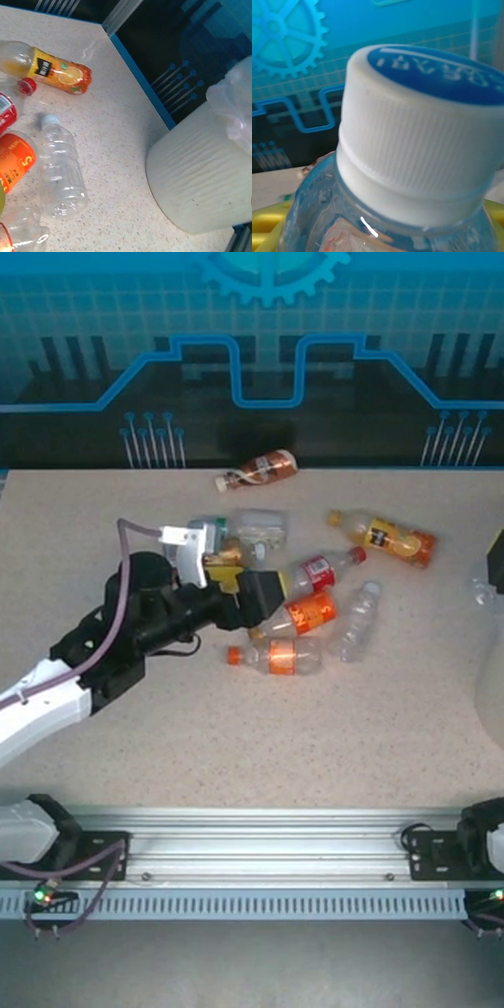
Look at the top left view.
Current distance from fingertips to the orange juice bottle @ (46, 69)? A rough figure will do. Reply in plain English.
Close to 40 cm.
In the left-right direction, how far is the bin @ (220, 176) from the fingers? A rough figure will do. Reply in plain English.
My estimate is 15 cm right.
